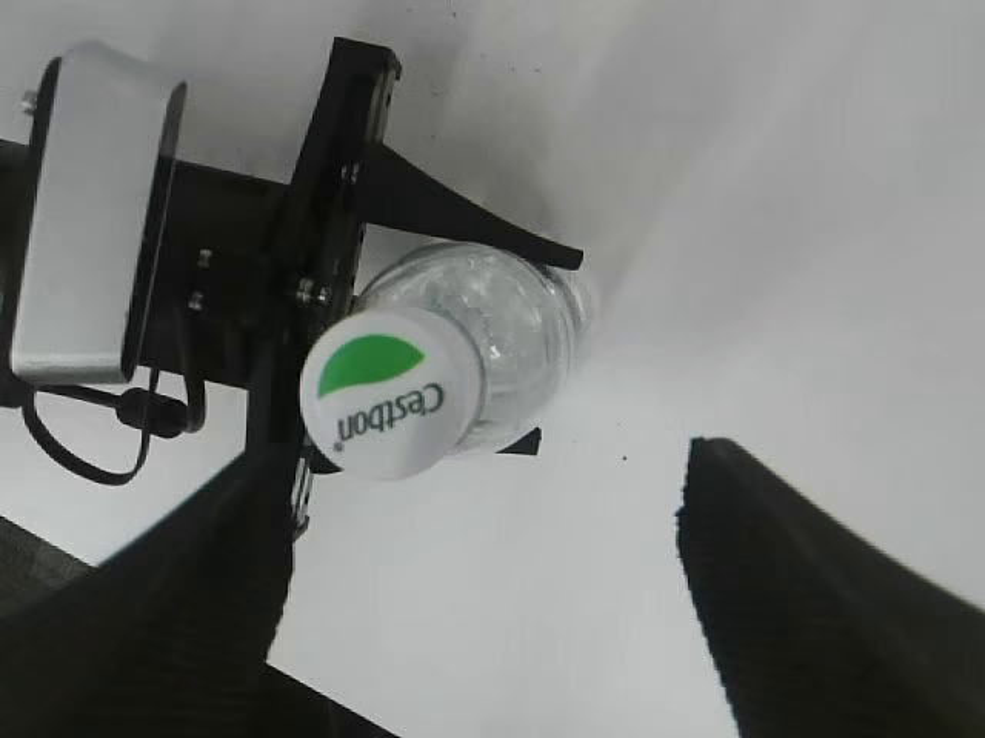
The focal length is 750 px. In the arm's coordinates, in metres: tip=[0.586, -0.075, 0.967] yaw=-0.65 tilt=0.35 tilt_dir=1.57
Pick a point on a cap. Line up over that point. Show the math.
Cap: pixel (387, 392)
Going straight down, the gripper lands at: (561, 371)
Gap right in the picture: about -0.024 m
Gap up in the picture: about 0.012 m (measured parallel to the ground, though from here the point appears below the landing spot)
Picture right, in the arm's axes = (cos(yaw), sin(yaw)) = (cos(-0.65), sin(-0.65)) = (0.796, -0.605)
Picture up, in the arm's axes = (-sin(yaw), cos(yaw)) = (0.605, 0.796)
Move = gap right * picture right + gap up * picture up = -0.024 * (0.796, -0.605) + 0.012 * (0.605, 0.796) = (-0.012, 0.024) m
Target = tip + move = (0.586, -0.075) + (-0.012, 0.024) = (0.574, -0.051) m
Length of the move = sqrt((-0.012)^2 + 0.024^2) = 0.027 m
Lined up before moving (within 0.02 m)? 0.027 >= 0.02, so no
